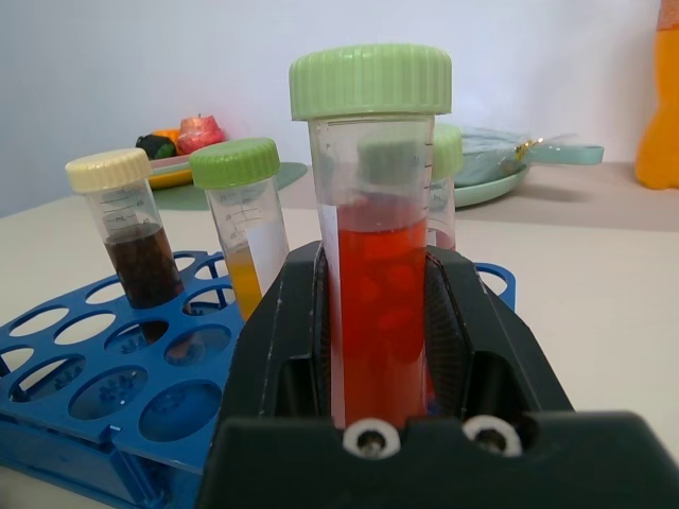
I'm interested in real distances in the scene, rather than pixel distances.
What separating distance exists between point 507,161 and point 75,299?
0.36 metres

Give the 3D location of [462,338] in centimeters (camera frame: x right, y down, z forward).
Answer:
(2.1, 1.4, 6.8)

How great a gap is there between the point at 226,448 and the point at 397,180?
5.6 cm

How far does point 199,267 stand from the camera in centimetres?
22.8

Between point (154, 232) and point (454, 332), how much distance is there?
15.9 centimetres

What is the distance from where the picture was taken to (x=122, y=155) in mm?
175

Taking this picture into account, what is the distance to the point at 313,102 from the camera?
3.11 inches

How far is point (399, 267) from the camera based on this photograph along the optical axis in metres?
0.09

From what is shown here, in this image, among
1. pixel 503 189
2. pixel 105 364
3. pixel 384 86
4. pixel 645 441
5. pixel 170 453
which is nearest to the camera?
pixel 645 441

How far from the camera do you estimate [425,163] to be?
8.7cm

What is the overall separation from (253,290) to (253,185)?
43 millimetres

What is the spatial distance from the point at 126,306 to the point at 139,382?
59mm

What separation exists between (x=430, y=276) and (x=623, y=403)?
0.12 meters

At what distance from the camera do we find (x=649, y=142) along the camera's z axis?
380 mm

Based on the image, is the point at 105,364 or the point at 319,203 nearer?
the point at 319,203

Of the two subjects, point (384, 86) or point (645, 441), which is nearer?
point (645, 441)

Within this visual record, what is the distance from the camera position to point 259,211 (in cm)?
15.0

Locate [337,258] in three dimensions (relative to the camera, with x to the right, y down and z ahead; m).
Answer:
(0.001, 0.001, 0.090)

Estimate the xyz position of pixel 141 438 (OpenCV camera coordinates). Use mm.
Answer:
(-58, 55, 124)

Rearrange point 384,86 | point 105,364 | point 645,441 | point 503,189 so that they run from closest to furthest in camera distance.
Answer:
point 645,441
point 384,86
point 105,364
point 503,189

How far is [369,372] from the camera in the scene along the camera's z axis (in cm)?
9.5

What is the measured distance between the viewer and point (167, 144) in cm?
66.3
